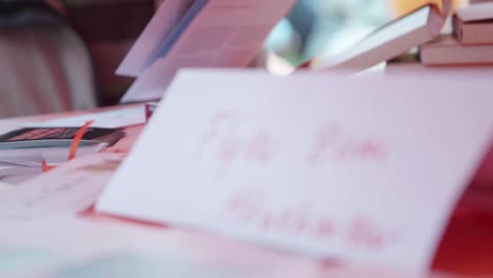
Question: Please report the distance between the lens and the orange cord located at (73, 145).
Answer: It's 94.4cm away.

